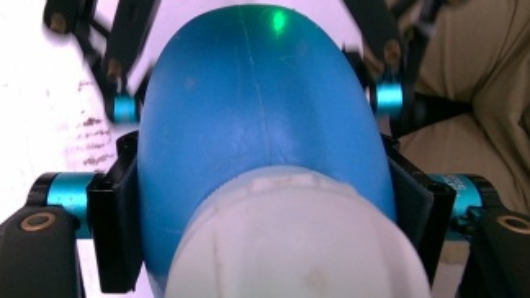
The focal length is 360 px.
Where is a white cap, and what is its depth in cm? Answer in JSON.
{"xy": [298, 270], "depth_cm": 5.4}
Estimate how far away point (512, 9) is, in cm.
37.0
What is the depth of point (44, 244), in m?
0.065
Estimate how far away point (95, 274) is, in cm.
31.2
